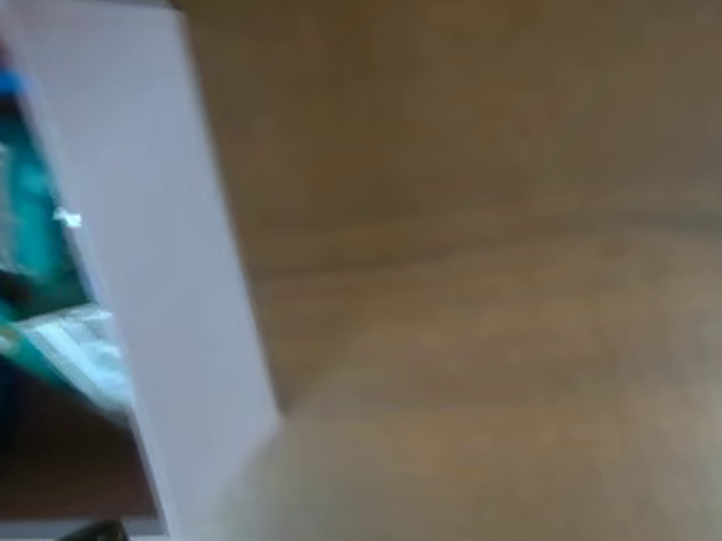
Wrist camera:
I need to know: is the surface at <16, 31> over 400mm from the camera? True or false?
false
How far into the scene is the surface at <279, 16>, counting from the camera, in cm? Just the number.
29.0
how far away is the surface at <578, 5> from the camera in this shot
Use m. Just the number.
0.253
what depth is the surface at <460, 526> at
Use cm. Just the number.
33.7
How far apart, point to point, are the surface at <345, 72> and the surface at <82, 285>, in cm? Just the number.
13.5
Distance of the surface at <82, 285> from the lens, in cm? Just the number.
29.9
